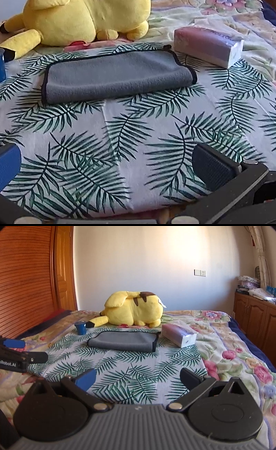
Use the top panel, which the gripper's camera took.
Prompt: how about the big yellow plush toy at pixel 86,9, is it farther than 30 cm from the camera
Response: Yes.

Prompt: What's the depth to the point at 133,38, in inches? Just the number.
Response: 30.3

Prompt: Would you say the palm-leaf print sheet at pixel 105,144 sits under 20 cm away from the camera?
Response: No.

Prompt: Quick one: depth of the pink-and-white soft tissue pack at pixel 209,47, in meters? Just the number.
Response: 0.565

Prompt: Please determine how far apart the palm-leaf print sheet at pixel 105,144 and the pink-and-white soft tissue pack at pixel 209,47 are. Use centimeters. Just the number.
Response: 33.7

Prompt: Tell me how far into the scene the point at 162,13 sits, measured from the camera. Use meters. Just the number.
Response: 0.931

